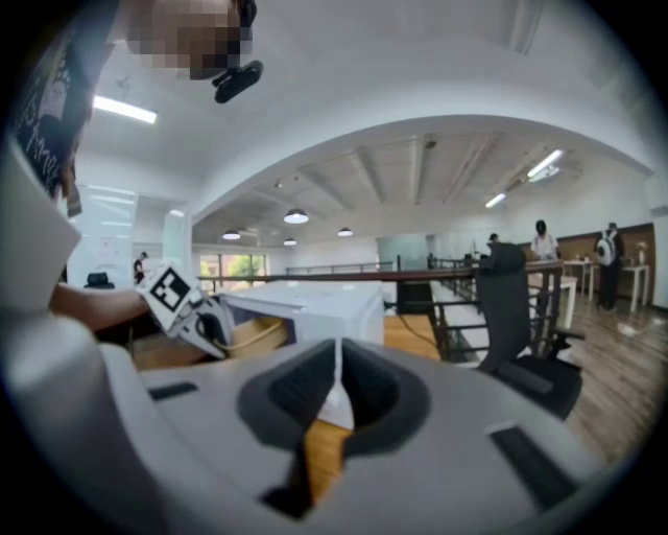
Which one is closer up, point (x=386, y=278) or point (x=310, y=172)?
It's point (x=386, y=278).
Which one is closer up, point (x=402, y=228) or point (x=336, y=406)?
It's point (x=336, y=406).
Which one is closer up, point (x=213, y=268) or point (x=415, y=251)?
It's point (x=213, y=268).
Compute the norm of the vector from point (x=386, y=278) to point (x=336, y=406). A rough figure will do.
It comes to 0.9 metres.
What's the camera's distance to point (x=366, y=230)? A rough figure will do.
About 6.7 metres from the camera.
